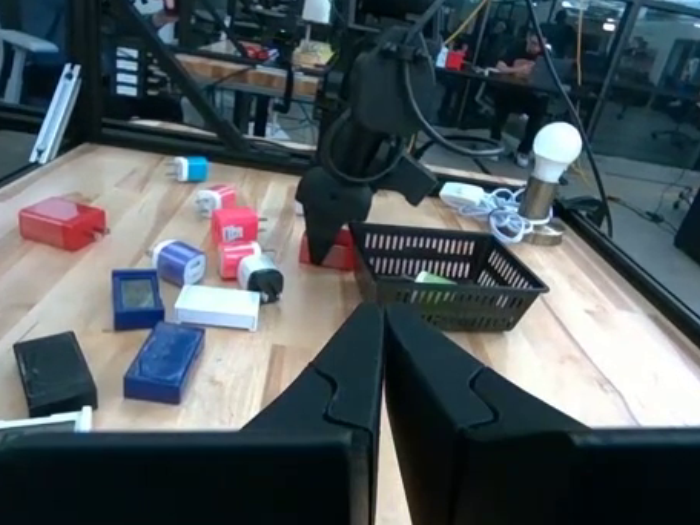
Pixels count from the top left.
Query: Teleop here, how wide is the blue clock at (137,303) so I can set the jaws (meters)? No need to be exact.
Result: Maybe 0.03 m.
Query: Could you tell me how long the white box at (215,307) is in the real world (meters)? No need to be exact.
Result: Roughly 0.06 m at its longest.
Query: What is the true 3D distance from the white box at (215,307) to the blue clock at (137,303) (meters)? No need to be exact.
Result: Estimated: 0.06 m.
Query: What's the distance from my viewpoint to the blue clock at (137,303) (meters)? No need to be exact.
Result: That's 0.37 m.
